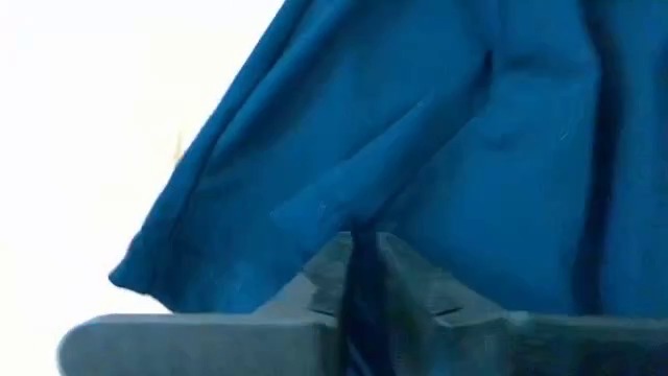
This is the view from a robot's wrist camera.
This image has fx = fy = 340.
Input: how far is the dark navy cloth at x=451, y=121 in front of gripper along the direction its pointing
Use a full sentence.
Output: Depth-wise, along the approach, the dark navy cloth at x=451, y=121 lies in front of the fingers by 25 mm.
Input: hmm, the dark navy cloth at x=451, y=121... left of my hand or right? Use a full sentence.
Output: Relative to the end effector, the dark navy cloth at x=451, y=121 falls on the right.
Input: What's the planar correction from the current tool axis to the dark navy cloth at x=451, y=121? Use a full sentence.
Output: To center the dark navy cloth at x=451, y=121 on the tool axis, the gripper moves 31 mm to the right and 38 mm up.
